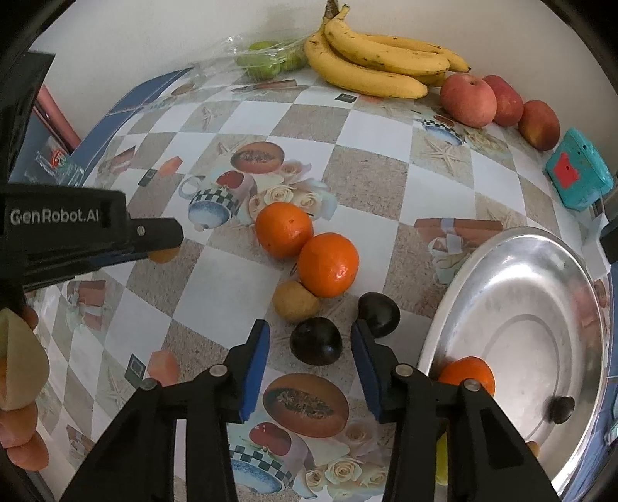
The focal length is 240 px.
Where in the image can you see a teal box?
(579, 174)

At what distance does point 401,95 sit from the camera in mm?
202

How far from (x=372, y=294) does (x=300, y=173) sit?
11.3 centimetres

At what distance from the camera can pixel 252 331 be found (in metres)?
0.104

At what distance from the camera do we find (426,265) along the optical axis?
0.147 metres

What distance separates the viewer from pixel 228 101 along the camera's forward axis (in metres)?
0.235

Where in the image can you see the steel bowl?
[522, 301]

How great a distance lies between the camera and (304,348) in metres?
0.118

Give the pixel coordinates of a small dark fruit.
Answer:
[562,409]

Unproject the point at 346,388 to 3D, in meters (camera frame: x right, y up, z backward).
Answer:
(0.023, -0.073, -0.126)

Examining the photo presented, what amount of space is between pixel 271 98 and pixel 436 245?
0.783 feet

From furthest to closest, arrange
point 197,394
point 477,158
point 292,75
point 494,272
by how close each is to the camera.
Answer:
point 292,75 → point 477,158 → point 494,272 → point 197,394

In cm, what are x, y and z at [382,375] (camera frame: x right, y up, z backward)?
(2.6, -3.8, -7.4)

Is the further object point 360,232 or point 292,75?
point 292,75

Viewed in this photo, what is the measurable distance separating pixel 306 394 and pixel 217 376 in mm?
73

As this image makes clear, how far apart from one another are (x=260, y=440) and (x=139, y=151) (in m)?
0.341

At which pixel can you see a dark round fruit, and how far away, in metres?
(316, 341), 0.116 metres

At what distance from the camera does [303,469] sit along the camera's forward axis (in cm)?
10.7

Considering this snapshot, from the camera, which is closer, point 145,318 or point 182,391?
point 182,391

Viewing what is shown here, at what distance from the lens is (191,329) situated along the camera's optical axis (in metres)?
0.146

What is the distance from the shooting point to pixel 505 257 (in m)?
0.123
